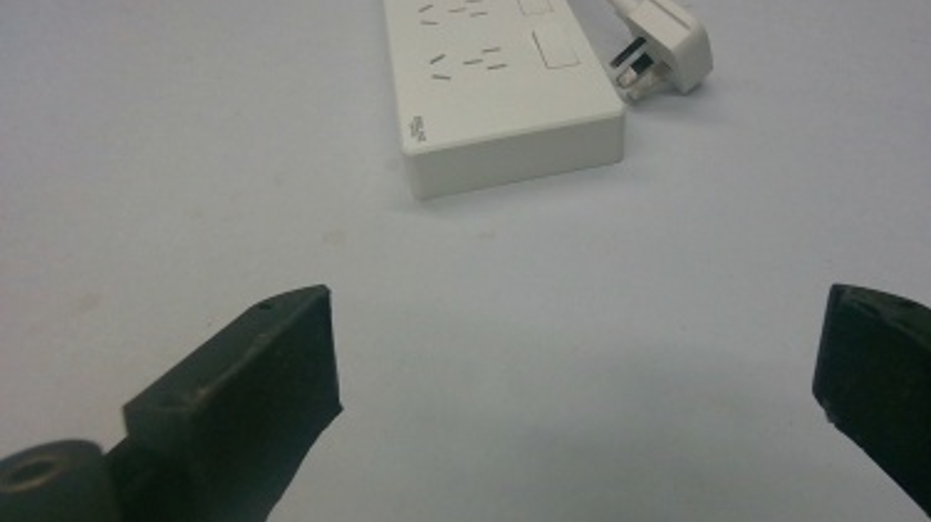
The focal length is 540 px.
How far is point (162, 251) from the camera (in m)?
0.205
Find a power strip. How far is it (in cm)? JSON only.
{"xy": [508, 100], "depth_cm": 21.1}
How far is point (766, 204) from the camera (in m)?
0.205
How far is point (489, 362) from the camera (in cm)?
17.0
